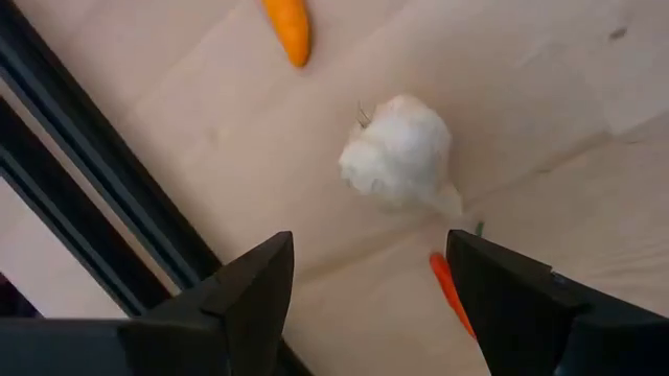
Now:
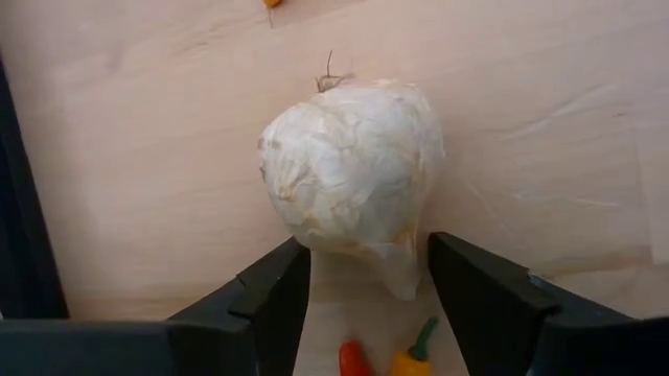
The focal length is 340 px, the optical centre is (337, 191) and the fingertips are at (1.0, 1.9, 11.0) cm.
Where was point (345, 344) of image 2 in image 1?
[430, 256]
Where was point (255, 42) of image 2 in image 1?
[299, 94]
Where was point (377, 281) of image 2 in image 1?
[435, 213]
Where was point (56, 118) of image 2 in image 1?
[191, 188]
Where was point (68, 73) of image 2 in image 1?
[185, 159]
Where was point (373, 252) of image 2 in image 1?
[428, 203]
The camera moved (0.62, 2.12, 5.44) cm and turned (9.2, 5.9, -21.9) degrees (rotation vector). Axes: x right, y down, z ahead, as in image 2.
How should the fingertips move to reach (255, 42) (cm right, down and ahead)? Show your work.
Match in image 1: (299, 94)
Lens distortion: small
Without the rotation = (299, 94) rotated by (-9.2, -5.9, 21.9) degrees = (294, 136)
Disparity in y = 136 - 42 = 94 px
Pixels from centre = 136 - 191 = -55 px
Depth = (focal length * move down - pixels from centre * move ahead) / disparity = (340 * 2.12 - (-55) * 5.44) / 94 = (720.8 - (-299.2)) / 94 = 1020 / 94 = 10.9 cm
Right of the camera = (x - centre x) * depth / focal length = (255 - 337) * 10.9 / 340 = -2.6 cm
Down from the camera = (y - centre y) * depth / focal length = (42 - 191) * 10.9 / 340 = -4.8 cm
Offset = (right, down, depth) - fingertips = (-2.6, -4.8, 10.9) - (1.0, 1.9, 11.0) = (-3.6, -6.7, -0.1) cm
Would closing now pinch that exact spot? no
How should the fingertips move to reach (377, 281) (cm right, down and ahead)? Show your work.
Match in image 1: (435, 213)
Lens distortion: small
Without the rotation = (435, 213) rotated by (-9.2, -5.9, 21.9) degrees = (376, 296)
Disparity in y = 296 - 281 = 15 px
Pixels from centre = 296 - 191 = 105 px
Depth = (focal length * move down - pixels from centre * move ahead) / disparity = (340 * 2.12 - 105 * 5.44) / 15 = (720.8 - 571.2) / 15 = 149.6 / 15 = 10.0 cm
Right of the camera = (x - centre x) * depth / focal length = (377 - 337) * 10.0 / 340 = 1.2 cm
Down from the camera = (y - centre y) * depth / focal length = (281 - 191) * 10.0 / 340 = 2.6 cm
Offset = (right, down, depth) - fingertips = (1.2, 2.6, 10.0) - (1.0, 1.9, 11.0) = (0.2, 0.7, -1.0) cm
Would closing now pinch that exact spot? yes
